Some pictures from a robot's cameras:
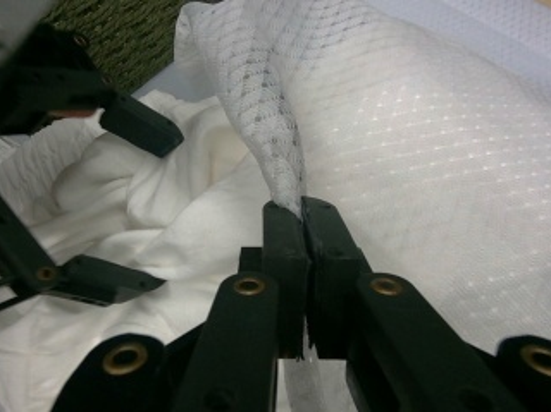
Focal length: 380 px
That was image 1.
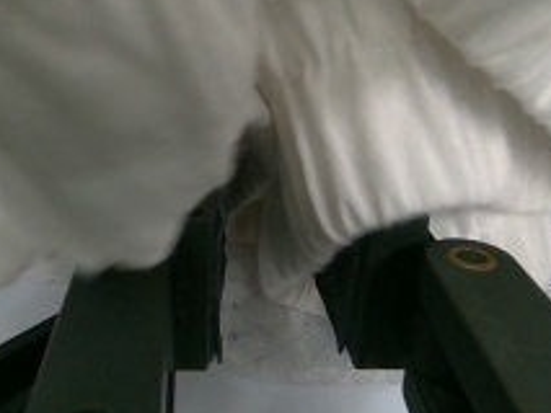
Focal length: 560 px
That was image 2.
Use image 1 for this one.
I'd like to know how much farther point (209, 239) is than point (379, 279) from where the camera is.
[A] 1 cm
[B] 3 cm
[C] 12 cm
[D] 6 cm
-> [C] 12 cm
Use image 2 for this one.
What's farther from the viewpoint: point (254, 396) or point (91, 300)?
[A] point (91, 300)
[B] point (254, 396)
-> [B] point (254, 396)
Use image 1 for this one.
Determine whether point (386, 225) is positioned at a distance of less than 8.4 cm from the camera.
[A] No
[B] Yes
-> [A] No
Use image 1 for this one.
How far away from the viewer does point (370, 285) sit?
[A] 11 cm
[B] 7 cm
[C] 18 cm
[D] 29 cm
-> [B] 7 cm
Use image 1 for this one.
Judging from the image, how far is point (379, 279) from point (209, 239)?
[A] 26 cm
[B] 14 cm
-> [B] 14 cm
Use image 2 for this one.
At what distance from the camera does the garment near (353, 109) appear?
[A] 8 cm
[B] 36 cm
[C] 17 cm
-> [A] 8 cm
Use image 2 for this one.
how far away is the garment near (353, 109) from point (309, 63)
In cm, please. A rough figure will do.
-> 1 cm
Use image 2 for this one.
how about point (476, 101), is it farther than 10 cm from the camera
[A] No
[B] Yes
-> [A] No
